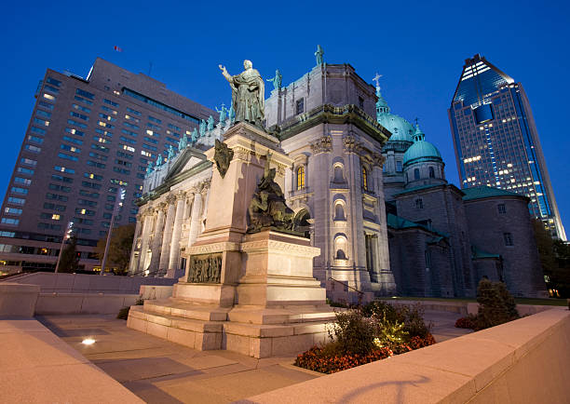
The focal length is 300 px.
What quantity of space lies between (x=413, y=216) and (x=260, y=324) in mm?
48698

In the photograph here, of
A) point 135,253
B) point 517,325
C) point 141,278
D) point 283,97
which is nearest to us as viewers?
point 517,325

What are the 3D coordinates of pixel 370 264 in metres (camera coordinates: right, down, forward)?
(9.32, 6.87, 32.38)

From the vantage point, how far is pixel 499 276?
48.8m

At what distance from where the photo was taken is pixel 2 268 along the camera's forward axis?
72.6 meters

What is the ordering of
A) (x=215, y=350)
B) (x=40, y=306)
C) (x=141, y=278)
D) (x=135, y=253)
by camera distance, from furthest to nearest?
(x=135, y=253) > (x=141, y=278) > (x=40, y=306) > (x=215, y=350)

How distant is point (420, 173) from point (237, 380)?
2213 inches

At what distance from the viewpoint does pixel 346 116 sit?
32562 millimetres

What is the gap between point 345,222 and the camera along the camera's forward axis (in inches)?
1165

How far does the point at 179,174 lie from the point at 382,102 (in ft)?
181

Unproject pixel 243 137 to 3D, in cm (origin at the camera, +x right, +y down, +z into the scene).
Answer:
(-156, -244, 1116)

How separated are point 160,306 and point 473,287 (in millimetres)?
50830

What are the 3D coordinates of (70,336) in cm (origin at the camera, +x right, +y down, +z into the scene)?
(-565, 354, 780)

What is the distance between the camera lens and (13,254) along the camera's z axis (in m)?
78.4

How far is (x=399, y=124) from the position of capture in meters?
70.2

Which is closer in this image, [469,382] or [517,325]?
[469,382]

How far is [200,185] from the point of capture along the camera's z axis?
43531 millimetres

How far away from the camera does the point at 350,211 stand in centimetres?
2989

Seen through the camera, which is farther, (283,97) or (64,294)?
(283,97)

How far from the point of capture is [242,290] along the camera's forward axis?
8867 mm

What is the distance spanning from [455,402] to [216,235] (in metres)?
8.88

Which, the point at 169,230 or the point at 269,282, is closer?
the point at 269,282

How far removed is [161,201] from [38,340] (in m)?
55.0
